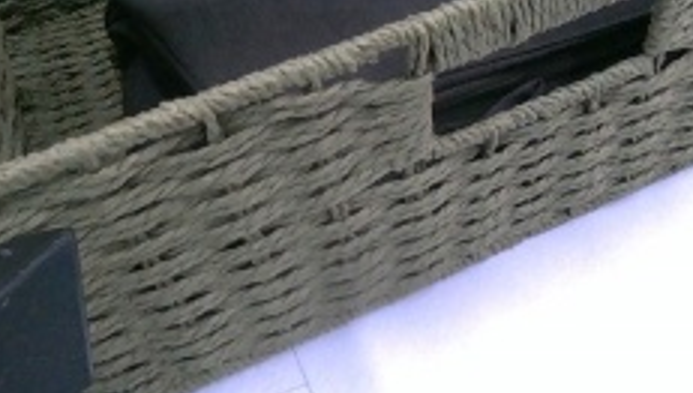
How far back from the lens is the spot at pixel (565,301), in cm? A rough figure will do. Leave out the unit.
24
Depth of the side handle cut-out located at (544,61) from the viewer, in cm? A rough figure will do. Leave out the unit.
23
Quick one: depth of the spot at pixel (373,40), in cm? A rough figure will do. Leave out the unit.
16
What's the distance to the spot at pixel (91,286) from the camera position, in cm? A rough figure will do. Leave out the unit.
18
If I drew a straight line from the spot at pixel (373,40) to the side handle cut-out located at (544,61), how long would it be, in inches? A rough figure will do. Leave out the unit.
4
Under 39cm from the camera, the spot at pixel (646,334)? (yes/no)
yes
